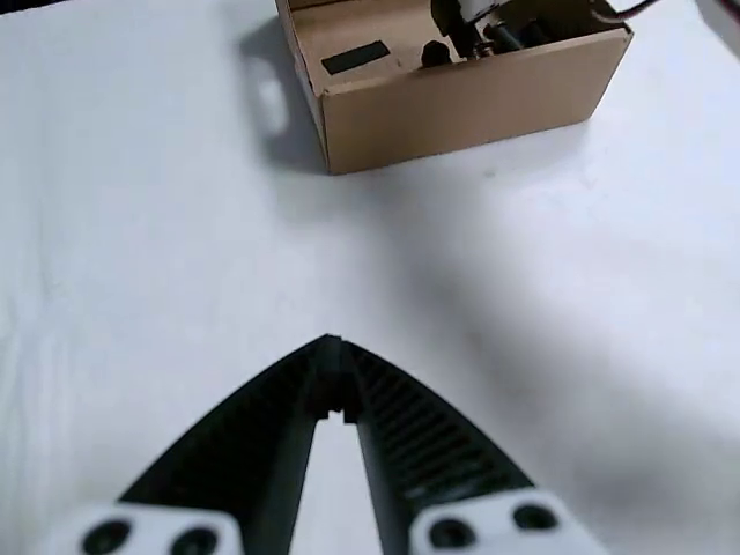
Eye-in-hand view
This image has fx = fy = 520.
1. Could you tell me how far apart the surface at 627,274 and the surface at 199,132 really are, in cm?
Best guess: 27.7 cm.
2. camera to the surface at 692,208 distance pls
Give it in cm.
About 31.3 cm.
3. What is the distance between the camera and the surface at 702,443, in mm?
It's about 241 mm away.
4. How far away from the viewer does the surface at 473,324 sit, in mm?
Estimated at 272 mm.
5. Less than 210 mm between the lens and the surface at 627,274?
no
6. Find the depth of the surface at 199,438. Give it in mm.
Somewhere near 96 mm.
